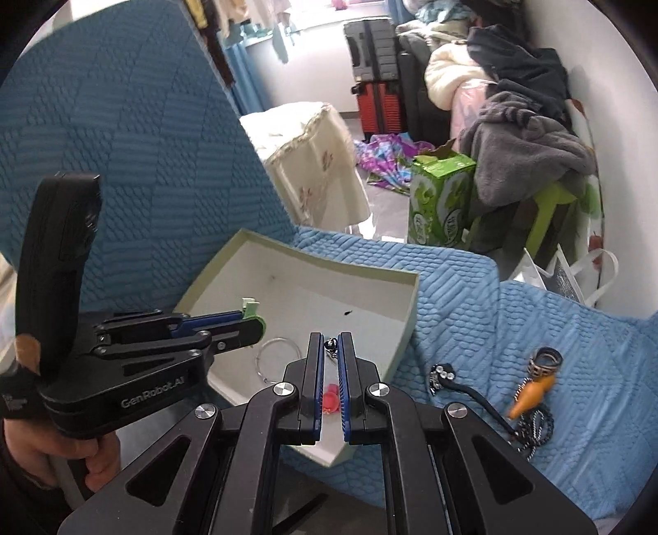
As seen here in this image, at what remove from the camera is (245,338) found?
6.25 inches

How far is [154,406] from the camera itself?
0.240ft

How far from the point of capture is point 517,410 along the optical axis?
0.178 metres

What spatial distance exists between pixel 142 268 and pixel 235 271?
131 millimetres

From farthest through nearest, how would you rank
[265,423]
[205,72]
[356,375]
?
[205,72] → [356,375] → [265,423]

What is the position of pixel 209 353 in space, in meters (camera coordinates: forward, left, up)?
(0.122, 0.063, -0.043)

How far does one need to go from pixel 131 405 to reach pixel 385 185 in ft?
3.994

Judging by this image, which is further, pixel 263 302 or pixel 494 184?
pixel 494 184

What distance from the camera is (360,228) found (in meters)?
1.022

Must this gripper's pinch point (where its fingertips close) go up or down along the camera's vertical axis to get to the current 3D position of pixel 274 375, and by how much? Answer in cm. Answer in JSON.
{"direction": "down", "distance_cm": 9.1}

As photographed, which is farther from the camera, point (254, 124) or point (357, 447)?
point (254, 124)

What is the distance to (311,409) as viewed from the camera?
0.233 feet

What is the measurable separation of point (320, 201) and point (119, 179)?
48.1cm

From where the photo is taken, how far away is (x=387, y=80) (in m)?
1.038

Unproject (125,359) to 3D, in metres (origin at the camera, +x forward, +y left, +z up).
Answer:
(0.084, 0.093, -0.039)

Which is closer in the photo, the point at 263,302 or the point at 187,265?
the point at 187,265

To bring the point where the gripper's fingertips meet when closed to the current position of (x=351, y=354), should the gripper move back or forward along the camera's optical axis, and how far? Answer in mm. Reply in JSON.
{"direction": "back", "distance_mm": 28}

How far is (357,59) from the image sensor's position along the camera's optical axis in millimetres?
973

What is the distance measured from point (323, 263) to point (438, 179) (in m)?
0.491

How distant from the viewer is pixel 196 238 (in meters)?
0.288

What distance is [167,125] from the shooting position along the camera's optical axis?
0.212 m

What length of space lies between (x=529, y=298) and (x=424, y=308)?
16.2cm

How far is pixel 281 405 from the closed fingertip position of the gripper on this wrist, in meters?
0.061

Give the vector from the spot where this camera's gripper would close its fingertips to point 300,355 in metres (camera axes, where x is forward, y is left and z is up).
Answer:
(0.179, 0.035, -0.066)

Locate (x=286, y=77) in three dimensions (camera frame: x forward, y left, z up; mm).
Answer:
(1680, 342, 1706)

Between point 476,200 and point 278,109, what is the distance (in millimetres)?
611

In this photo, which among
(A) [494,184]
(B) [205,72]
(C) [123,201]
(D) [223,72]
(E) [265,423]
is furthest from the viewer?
(D) [223,72]
